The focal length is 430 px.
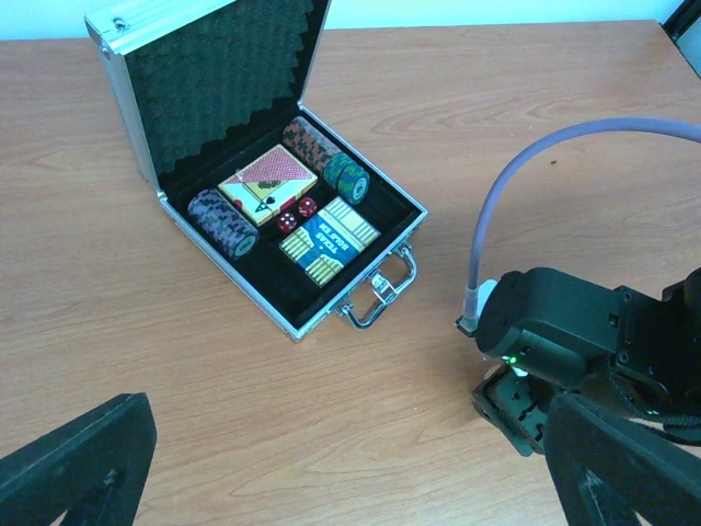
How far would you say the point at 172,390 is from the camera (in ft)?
1.30

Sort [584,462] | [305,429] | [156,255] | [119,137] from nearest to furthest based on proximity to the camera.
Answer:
[584,462] → [305,429] → [156,255] → [119,137]

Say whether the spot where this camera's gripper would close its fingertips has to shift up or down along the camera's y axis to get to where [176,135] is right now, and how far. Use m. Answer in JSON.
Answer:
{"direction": "up", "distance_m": 0.156}

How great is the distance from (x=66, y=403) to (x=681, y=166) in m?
0.83

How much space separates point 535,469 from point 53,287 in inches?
19.88

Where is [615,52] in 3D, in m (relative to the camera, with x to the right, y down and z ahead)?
(0.454, -0.360, 0.716)

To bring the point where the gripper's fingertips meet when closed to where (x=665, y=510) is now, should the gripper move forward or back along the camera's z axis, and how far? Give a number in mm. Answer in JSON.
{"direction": "back", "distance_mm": 34}

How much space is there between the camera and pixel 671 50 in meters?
0.74

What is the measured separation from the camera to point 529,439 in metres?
0.33

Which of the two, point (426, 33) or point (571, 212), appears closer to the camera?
point (571, 212)

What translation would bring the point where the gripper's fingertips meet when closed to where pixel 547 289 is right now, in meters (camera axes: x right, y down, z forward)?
(0.110, -0.021, 0.141)

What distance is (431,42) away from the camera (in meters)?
0.66

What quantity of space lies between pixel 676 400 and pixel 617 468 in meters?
0.19

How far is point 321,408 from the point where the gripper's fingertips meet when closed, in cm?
33.0

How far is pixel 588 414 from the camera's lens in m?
0.08

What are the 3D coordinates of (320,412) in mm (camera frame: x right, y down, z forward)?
(-25, 140, 406)

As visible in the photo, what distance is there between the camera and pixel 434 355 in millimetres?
447

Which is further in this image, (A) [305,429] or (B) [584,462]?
(A) [305,429]

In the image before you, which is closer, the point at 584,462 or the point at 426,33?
the point at 584,462

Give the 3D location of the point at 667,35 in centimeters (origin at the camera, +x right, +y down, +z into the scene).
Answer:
(57.3, -41.0, 75.8)

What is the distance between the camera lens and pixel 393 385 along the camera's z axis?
1.403 feet

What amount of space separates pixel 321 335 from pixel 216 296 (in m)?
0.12

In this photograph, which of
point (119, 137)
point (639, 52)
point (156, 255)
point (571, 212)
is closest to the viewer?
point (156, 255)

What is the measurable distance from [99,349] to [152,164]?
18.1 cm

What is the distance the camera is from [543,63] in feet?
2.22

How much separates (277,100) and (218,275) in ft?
0.69

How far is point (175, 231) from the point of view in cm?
46.4
